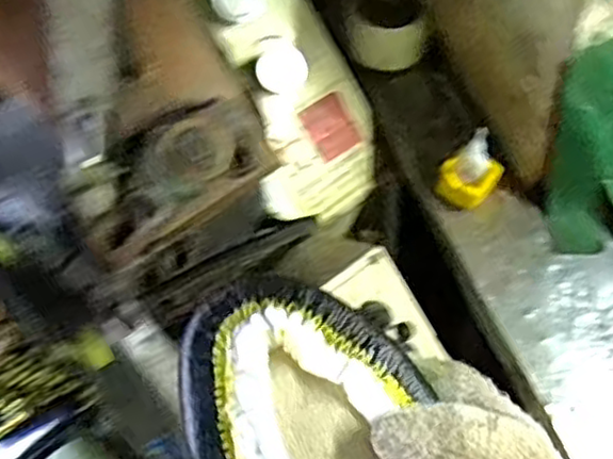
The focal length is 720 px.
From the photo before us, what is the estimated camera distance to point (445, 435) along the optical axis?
25.5cm

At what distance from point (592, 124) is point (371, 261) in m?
0.298

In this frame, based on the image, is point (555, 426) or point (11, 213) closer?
point (11, 213)

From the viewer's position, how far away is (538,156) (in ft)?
2.793

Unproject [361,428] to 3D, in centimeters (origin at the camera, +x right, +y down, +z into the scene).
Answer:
(2.1, 7.5, 26.9)

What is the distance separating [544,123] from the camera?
81.6 cm

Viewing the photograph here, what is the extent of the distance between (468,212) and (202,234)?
34.5 cm

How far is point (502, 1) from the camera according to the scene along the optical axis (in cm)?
79.7

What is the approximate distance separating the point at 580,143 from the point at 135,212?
0.560 m

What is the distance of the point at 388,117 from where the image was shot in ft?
3.505

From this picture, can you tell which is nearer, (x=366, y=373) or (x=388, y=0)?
(x=366, y=373)

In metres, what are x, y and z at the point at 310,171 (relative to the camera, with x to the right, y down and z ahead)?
(0.010, -0.078, 1.019)

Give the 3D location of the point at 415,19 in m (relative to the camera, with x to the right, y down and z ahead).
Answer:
(0.158, -0.299, 1.040)

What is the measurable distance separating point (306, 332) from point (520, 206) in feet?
2.361

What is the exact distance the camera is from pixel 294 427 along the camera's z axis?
26.7 cm

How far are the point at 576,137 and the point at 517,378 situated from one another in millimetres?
297

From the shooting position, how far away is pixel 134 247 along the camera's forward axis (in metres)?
0.464

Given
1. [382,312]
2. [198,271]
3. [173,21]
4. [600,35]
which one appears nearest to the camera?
[173,21]

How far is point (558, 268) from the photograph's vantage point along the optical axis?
2.928 ft

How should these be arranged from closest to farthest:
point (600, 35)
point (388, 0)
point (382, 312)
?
point (600, 35)
point (382, 312)
point (388, 0)

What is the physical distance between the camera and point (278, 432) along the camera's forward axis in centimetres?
26.6

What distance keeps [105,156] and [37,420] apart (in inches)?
6.13
